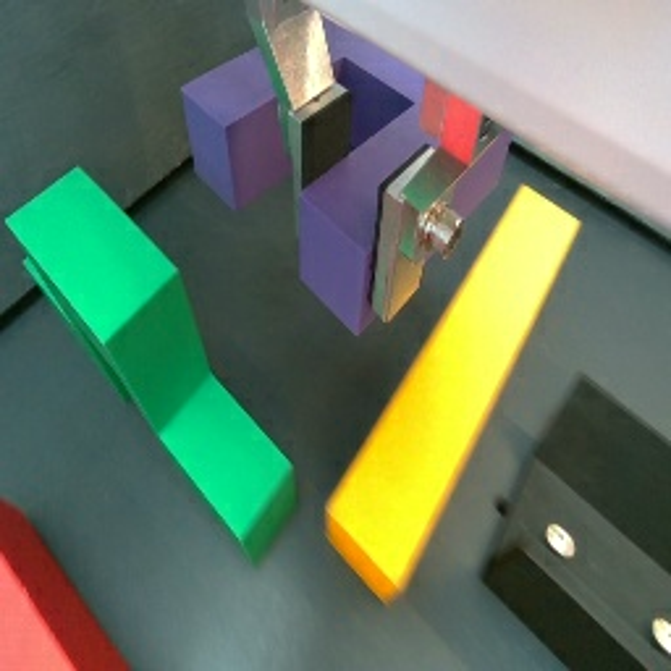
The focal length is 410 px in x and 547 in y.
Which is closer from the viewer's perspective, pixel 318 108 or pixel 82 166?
pixel 318 108

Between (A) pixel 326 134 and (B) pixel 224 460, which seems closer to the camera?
(A) pixel 326 134

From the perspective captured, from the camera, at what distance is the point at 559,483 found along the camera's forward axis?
21.1cm

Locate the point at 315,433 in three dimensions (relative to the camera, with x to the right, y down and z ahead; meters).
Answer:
(-0.006, 0.039, 0.224)

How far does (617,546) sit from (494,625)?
0.069 metres

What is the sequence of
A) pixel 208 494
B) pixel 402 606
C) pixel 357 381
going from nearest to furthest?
pixel 208 494 → pixel 402 606 → pixel 357 381

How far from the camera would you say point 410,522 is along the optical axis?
170 millimetres

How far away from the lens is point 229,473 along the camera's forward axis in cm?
16.8

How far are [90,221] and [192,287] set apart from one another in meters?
0.115

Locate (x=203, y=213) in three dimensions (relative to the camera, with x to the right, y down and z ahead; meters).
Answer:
(-0.087, -0.066, 0.288)

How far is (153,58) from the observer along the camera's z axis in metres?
0.281

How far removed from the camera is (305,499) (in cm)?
21.0

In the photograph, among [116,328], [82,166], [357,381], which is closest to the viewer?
[116,328]

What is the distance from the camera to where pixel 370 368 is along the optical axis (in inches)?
9.53

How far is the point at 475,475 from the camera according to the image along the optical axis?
21.8cm

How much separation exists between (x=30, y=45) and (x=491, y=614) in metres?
0.342

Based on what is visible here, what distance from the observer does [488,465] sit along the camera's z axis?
22.1cm

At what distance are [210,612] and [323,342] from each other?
0.401 feet

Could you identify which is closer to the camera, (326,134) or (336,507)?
(326,134)

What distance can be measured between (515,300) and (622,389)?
8.8cm

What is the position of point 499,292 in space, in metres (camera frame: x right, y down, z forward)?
(0.093, -0.019, 0.222)

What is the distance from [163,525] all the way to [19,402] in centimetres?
10.2

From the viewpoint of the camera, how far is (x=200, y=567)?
19.4 cm
